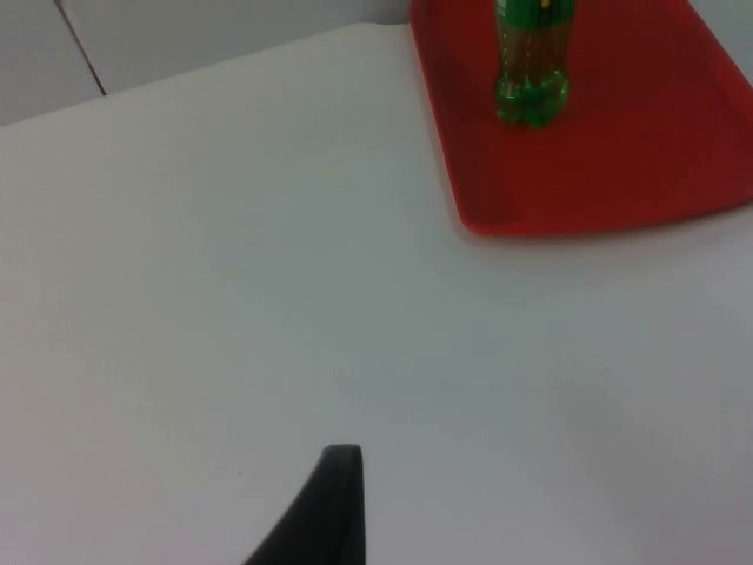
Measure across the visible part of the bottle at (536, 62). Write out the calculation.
True size ≈ 5.3 cm
Endpoints: (501, 62), (566, 63)
Size in the image = √((566 - 501)² + (63 - 62)²) = 65 px
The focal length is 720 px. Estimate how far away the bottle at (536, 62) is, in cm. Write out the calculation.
Depth = focal length · true size / size in the image = 720 · 5.3 / 65 = 58.7 cm
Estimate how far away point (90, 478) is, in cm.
45.9
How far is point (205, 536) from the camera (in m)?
0.425
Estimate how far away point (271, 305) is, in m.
0.530
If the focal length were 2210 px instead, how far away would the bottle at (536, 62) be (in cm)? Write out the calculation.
Depth = focal length · true size / size in the image = 2210 · 5.3 / 65 = 180.2 cm
